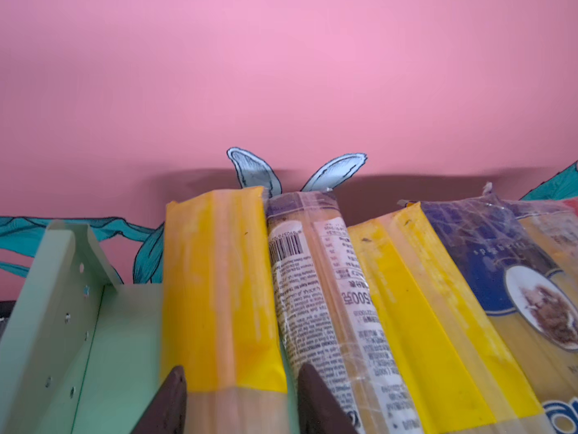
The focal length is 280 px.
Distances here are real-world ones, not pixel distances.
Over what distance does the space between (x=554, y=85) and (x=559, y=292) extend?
218 mm

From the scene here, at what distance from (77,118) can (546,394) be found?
395 mm

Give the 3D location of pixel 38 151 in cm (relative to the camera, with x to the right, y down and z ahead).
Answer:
(-25.5, -6.2, 24.2)

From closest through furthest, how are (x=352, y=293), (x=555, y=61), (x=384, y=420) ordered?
(x=384, y=420)
(x=352, y=293)
(x=555, y=61)

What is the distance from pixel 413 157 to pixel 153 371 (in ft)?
1.137

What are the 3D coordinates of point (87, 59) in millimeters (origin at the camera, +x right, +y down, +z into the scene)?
(-165, -121, 203)

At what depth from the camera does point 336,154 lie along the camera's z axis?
1.105 feet

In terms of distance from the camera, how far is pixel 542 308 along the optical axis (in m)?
0.220

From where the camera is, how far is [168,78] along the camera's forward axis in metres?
0.230

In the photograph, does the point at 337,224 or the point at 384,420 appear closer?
the point at 384,420

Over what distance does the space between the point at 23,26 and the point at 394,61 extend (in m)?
0.305

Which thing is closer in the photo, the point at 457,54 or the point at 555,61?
the point at 457,54

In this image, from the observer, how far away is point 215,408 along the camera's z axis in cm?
13.1

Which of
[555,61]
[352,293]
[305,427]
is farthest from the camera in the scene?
[555,61]

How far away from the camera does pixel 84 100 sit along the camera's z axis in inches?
8.75

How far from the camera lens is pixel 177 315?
161 millimetres

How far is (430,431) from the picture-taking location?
16.6 centimetres

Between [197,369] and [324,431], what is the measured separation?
0.311 feet

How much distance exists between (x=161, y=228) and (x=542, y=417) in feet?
1.208

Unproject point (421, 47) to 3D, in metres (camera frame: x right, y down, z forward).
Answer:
(0.113, -0.139, 0.270)

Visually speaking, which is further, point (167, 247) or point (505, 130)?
point (505, 130)

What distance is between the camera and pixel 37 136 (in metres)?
0.231

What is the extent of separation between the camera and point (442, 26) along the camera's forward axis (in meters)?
0.261
